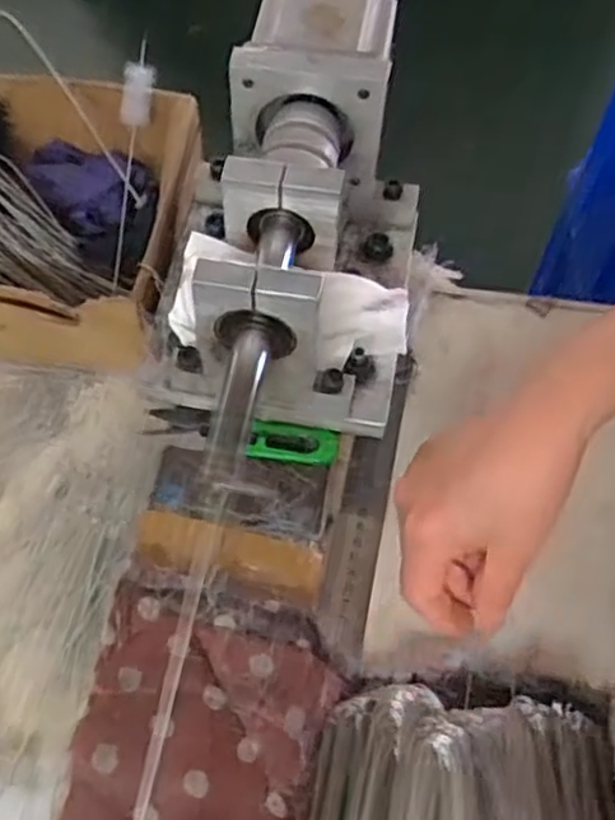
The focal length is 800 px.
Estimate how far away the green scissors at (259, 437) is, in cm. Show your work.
Opposite edges: (153, 423), (338, 452)
Actual size across the view ≈ 11.2 cm
Apparent size = √((338 - 153)² + (452 - 423)²) = 187 px
Distance from the camera = focal length · actual size / apparent size = 800 · 11.2 / 187 = 47.9 cm
